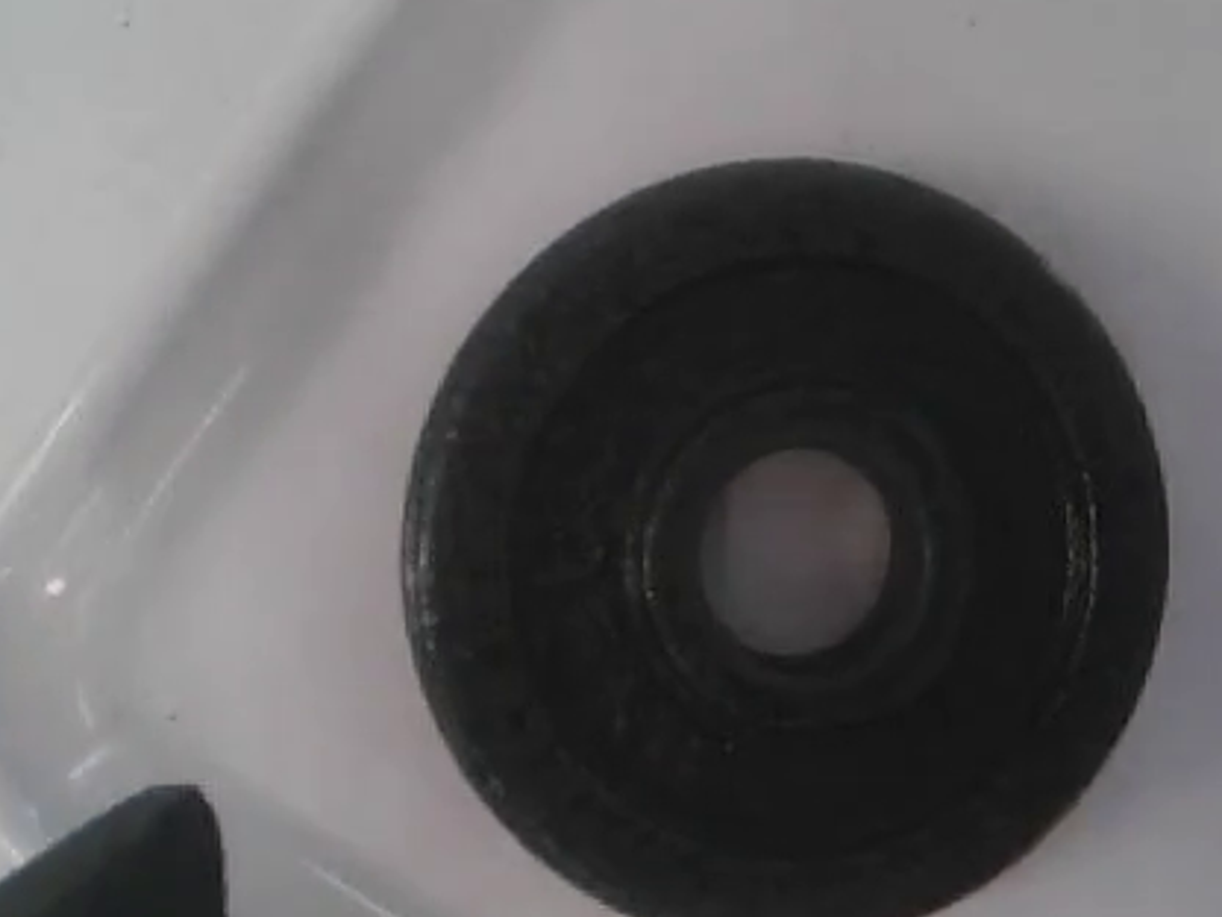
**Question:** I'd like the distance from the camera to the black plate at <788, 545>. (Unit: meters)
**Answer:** Approx. 0.182 m

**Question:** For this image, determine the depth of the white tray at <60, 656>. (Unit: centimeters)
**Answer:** Approx. 17.0 cm

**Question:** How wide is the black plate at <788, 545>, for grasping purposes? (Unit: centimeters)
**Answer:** Approx. 9.3 cm

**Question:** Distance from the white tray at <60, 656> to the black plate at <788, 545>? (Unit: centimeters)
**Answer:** Approx. 8.7 cm

